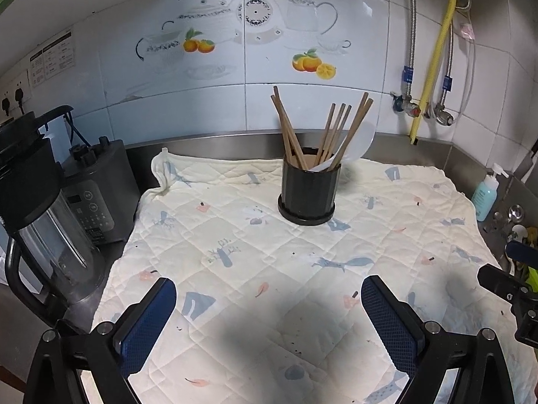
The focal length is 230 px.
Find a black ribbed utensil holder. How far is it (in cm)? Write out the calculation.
Location: (305, 202)
Edge pixels: (281, 189), (334, 196)
Span in the image = sqrt((334 - 281)**2 + (196 - 189)**2) = 53 px
Real span ~ 9.6 cm
Depth = focal length * real span / span in the image = 230 * 9.6 / 53 = 41.7 cm
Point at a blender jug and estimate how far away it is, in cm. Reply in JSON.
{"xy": [71, 268], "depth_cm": 26.0}
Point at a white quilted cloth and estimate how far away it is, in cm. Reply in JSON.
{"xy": [267, 346], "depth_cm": 24.9}
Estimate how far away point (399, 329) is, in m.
0.070
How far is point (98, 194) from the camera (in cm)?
31.1
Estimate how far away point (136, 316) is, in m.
0.074
